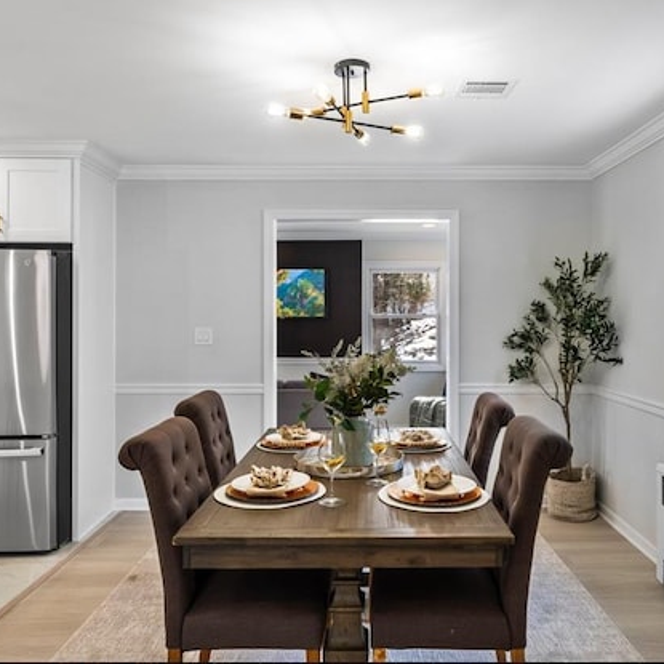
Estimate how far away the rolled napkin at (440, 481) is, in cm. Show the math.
Endpoints: (406, 490), (458, 490)
True size ≈ 16.7 cm
Size in pixels = 458 - 406 = 52 px
Focal length ≈ 630 px
Depth = focal length * true size / size in pixels = 630 * 16.7 / 52 = 202.3 cm
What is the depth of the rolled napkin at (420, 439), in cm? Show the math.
Endpoints: (395, 439), (440, 439)
True size ≈ 21.5 cm
Size in pixels = 440 - 395 = 45 px
Depth = focal length * true size / size in pixels = 630 * 21.5 / 45 = 301.0 cm
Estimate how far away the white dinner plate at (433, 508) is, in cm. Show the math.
Endpoints: (378, 496), (489, 499)
True size ≈ 34.5 cm
Size in pixels = sqrt((489 - 378)^2 + (499 - 496)^2) = 111 px
Depth = focal length * true size / size in pixels = 630 * 34.5 / 111 = 195.8 cm
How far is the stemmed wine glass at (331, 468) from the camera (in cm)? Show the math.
Endpoints: (332, 431), (332, 507)
True size ≈ 26.8 cm
Size in pixels = 507 - 431 = 76 px
Depth = focal length * true size / size in pixels = 630 * 26.8 / 76 = 222.2 cm
